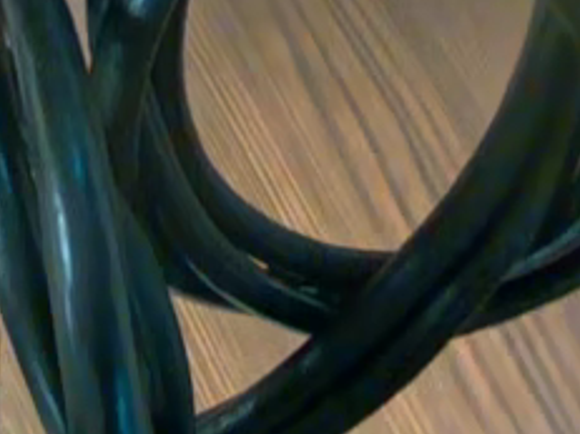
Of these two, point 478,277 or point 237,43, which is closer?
point 478,277

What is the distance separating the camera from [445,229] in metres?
0.102

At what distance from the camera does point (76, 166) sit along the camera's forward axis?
0.075 meters

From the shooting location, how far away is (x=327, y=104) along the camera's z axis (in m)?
0.278

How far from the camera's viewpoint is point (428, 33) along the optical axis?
28.5 cm

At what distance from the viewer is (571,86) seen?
0.101 meters

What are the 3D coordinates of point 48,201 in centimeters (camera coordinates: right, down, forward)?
(-2.3, -0.1, 7.5)

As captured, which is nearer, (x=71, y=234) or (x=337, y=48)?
(x=71, y=234)

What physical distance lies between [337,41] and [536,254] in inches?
7.15

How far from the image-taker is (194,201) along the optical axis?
0.353 feet

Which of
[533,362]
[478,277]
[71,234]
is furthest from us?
[533,362]

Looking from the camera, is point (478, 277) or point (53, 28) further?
point (478, 277)

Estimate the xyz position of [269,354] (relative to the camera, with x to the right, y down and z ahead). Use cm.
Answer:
(-0.7, 4.4, 26.2)

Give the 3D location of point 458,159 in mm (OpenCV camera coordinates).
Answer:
(53, -19, 278)

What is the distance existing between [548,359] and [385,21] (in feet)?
0.399

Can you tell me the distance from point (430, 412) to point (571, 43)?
0.182 m

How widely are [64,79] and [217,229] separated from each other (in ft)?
0.126

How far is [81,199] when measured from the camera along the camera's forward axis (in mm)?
74

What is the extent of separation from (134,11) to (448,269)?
47 millimetres

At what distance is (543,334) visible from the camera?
0.269 m

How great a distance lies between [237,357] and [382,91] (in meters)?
0.101

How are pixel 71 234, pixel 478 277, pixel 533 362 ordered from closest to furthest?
pixel 71 234
pixel 478 277
pixel 533 362

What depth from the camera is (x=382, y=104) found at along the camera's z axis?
27.9 cm
